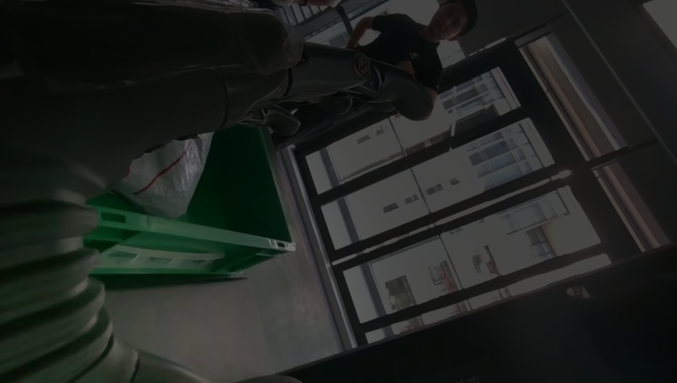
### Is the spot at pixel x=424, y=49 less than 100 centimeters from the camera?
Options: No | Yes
No

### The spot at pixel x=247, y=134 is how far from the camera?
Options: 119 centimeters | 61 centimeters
61 centimeters

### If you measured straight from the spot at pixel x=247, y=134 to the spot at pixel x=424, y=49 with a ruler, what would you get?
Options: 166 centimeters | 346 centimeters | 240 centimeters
166 centimeters

